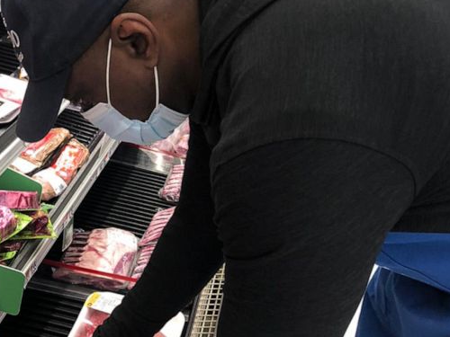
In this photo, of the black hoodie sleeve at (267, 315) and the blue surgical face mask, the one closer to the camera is the black hoodie sleeve.
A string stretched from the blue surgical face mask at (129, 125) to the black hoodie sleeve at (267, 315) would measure 345 millimetres.
